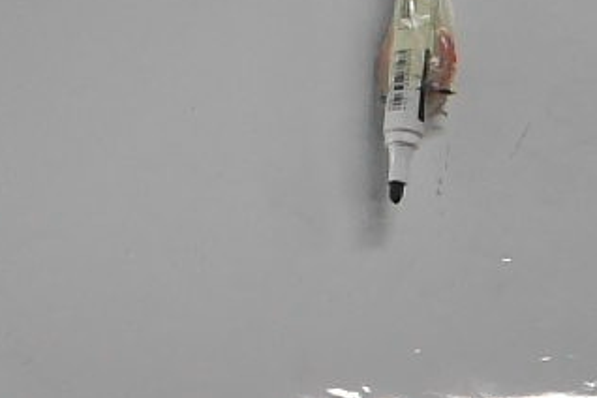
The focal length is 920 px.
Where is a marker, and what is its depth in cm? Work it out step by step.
Position in the image: (419, 42)
Edges: (390, 27), (450, 33)
Apparent size = √((450 - 390)² + (33 - 27)²) = 60 px
True size ≈ 2.3 cm
Depth = focal length × true size / apparent size = 920 × 2.3 / 60 = 35.3 cm
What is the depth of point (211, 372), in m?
0.332
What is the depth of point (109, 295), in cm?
34.0
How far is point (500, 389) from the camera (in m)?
0.331
